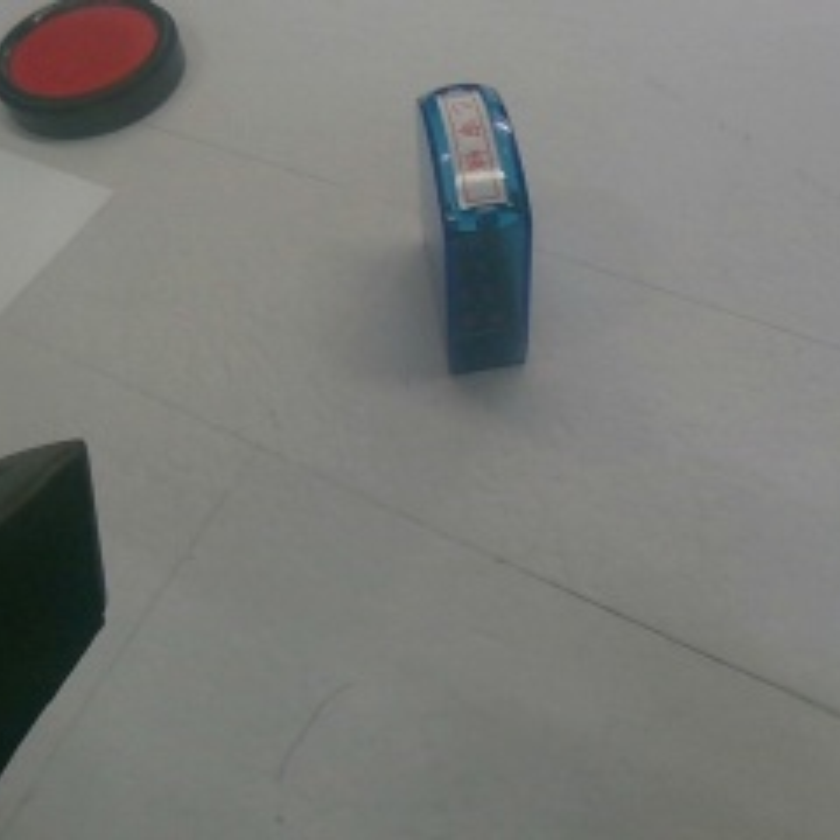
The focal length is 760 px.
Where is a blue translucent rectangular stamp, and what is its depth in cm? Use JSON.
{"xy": [474, 194], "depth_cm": 16.2}
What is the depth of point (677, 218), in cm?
22.6
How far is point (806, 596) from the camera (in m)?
0.168
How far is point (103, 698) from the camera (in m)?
0.172
